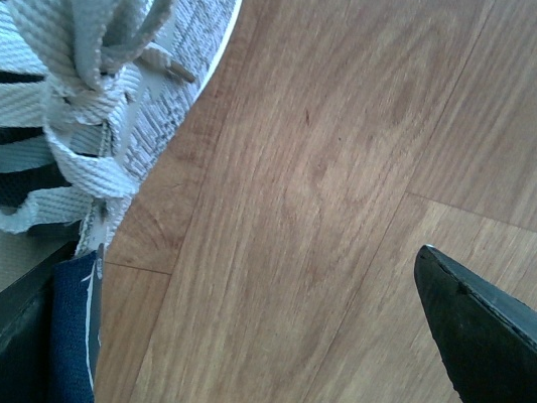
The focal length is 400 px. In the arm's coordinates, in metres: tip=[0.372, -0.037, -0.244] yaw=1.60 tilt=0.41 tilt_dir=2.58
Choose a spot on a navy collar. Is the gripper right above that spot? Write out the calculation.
Navy collar: at (76, 332)
Spot straight below the gripper: (185, 178)
Error right in the image: about -0.040 m
Error up in the image: about -0.005 m
Image right, in the arm's axes = (cos(yaw), sin(yaw)) = (cos(1.60), sin(1.60)) = (-0.029, 1.000)
Image up, in the arm's axes = (-sin(yaw), cos(yaw)) = (-1.000, -0.029)
Move = error right * image right + error up * image up = -0.040 * (-0.029, 1.000) + (-0.005) * (-1.000, -0.029) = (0.006, -0.040) m
Target = tip + move = (0.372, -0.037) + (0.006, -0.040) = (0.378, -0.077) m
Length of the move = sqrt(0.006^2 + (-0.040)^2) = 0.040 m
Lined up (within 0.02 m)? 0.040 >= 0.02, so no
